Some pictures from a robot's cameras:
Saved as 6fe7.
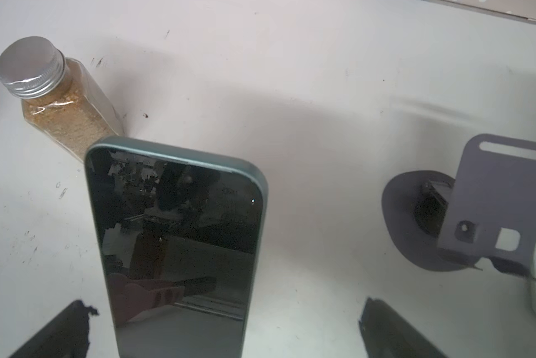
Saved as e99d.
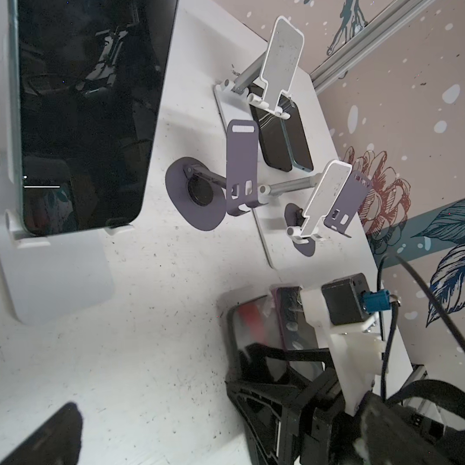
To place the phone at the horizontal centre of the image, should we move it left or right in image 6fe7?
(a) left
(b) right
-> b
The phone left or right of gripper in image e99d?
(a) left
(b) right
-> a
